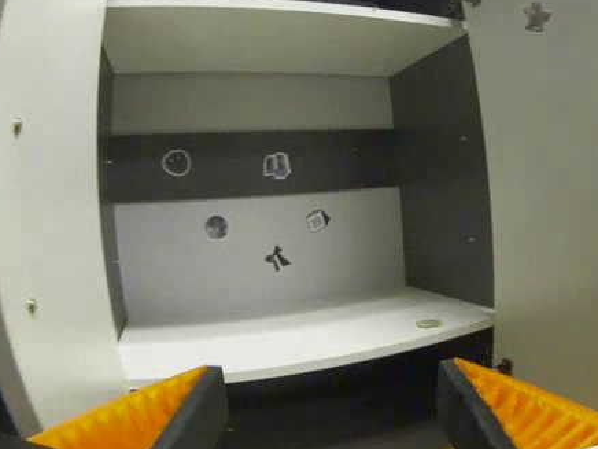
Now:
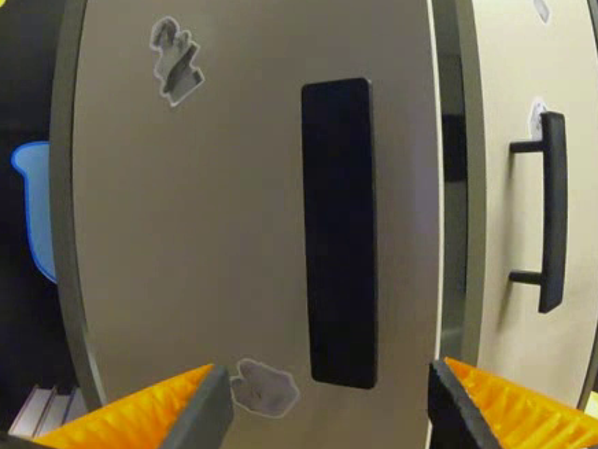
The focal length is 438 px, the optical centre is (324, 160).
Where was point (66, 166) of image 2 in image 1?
moved
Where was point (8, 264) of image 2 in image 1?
out of view
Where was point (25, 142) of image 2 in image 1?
hidden
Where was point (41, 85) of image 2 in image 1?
hidden
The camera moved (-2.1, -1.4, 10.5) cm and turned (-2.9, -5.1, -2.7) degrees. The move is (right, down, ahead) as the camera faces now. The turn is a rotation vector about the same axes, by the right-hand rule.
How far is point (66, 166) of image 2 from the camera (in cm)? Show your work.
In image 1: it moved, so can't triangulate
Depth by eye: about 29.5 cm
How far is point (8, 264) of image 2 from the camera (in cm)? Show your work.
In image 1: out of view, so can't triangulate
Depth by eye: about 66.5 cm
